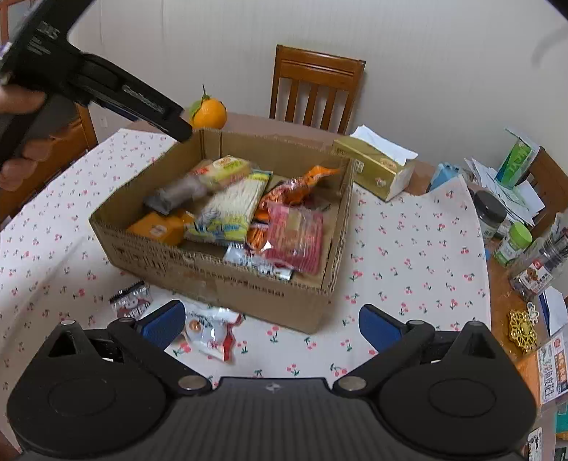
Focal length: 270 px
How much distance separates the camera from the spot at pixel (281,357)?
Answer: About 0.239 meters
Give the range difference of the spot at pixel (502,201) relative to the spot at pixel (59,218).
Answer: About 0.461 meters
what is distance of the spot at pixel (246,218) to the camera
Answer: About 0.308 meters
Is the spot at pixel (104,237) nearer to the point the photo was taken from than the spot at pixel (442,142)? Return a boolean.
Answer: True
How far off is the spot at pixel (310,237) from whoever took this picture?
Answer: About 0.299 meters
